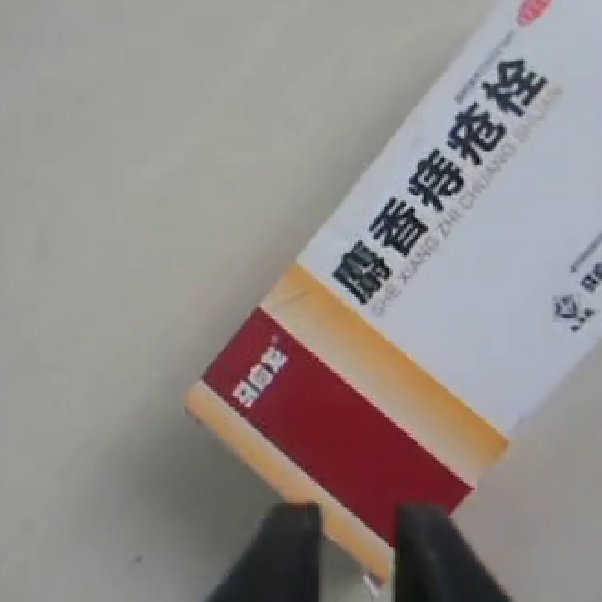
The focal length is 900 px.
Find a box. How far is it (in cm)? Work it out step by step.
Pixel: (481, 261)
Edge pixels: (368, 169), (588, 352)
Apparent size = sqrt((588 - 368)**2 + (352 - 169)**2) = 286 px
Actual size ~ 5.9 cm
Depth = focal length * actual size / apparent size = 900 * 5.9 / 286 = 18.6 cm
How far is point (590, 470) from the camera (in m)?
0.214
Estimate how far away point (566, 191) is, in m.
0.183
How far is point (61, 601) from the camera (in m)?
0.241
